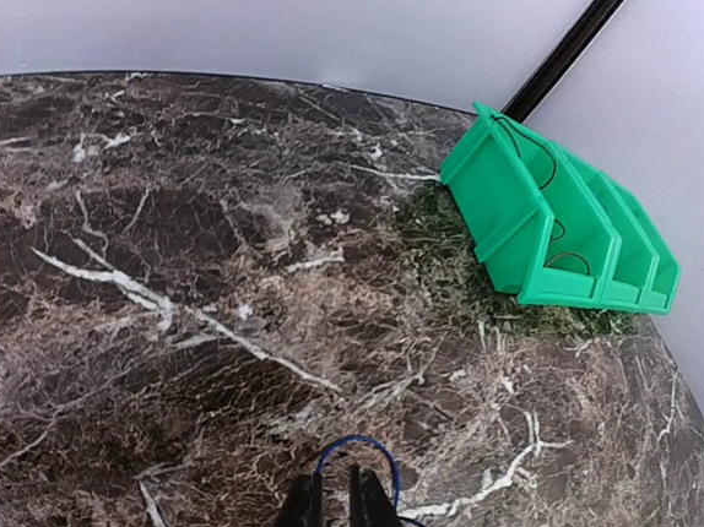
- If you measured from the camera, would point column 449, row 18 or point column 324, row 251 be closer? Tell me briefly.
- Point column 324, row 251 is closer to the camera.
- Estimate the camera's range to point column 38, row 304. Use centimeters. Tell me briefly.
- Around 15.3 centimetres.
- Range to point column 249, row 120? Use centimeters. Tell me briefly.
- Estimated at 30.7 centimetres.
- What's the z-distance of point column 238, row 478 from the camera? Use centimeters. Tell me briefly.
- About 15.6 centimetres.
